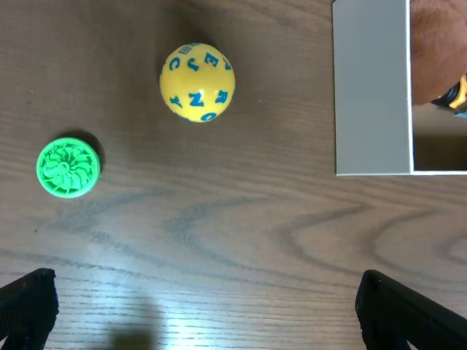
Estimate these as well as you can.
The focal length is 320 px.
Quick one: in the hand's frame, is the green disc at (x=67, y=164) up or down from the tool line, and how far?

down: 3.7 cm

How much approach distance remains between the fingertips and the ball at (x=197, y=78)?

18.4 cm

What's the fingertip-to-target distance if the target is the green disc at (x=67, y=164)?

21.0 cm

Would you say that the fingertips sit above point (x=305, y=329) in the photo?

yes

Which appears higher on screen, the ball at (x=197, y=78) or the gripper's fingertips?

the ball at (x=197, y=78)

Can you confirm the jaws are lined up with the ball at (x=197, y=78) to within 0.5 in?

no

